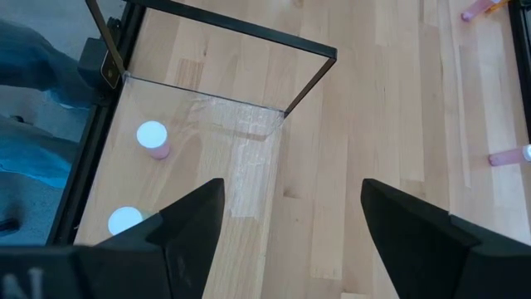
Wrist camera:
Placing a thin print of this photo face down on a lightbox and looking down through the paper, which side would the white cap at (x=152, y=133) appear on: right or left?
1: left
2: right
2
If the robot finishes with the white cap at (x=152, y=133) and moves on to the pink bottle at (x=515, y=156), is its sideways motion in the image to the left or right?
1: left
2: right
2
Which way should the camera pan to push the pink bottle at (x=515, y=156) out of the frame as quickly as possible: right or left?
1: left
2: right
1
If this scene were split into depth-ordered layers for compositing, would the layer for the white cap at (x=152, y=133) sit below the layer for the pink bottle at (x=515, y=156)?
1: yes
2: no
2
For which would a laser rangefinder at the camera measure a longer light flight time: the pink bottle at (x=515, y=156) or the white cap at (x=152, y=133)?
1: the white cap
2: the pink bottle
2
